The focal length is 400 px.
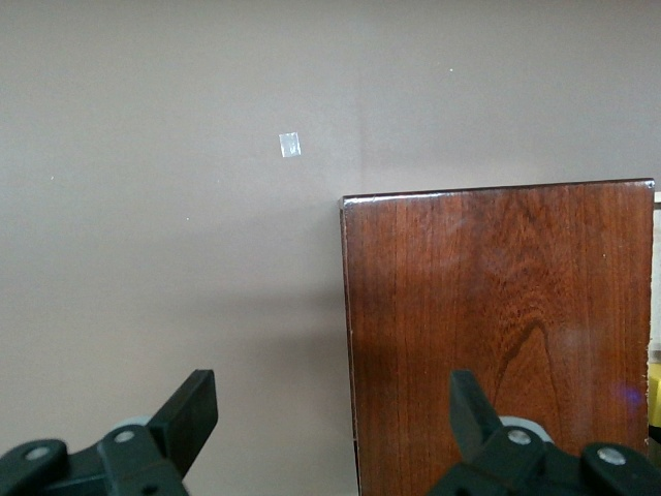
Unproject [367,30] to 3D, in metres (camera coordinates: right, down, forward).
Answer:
(0.043, -0.282, 0.506)

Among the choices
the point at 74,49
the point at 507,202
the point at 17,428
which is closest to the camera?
the point at 507,202

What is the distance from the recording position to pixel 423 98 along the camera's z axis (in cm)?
51.6

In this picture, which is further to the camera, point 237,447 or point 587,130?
point 237,447

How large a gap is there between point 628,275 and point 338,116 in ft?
1.185

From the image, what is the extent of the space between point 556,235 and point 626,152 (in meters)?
0.307

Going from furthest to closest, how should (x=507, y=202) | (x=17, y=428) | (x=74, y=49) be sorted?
(x=17, y=428)
(x=74, y=49)
(x=507, y=202)

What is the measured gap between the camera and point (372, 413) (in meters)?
0.342

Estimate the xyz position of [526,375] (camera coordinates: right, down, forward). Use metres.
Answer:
(0.165, 0.106, 0.341)

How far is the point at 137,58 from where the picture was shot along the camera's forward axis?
507 millimetres

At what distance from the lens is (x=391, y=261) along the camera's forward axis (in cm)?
32.7

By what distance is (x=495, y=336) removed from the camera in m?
0.337

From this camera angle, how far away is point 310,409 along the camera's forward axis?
1.835ft

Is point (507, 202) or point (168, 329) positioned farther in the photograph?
point (168, 329)

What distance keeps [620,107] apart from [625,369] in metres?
0.360

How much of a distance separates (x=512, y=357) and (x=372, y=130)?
32.3 centimetres

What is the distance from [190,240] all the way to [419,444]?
0.373 m

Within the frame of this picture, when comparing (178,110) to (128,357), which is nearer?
(178,110)

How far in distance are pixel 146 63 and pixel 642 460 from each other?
59.5 centimetres

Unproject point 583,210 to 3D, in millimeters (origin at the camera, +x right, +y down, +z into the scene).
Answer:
(205, -35, 327)

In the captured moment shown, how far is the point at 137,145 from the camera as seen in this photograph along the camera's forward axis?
519 millimetres

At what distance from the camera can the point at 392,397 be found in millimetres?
340

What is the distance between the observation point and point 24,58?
506mm
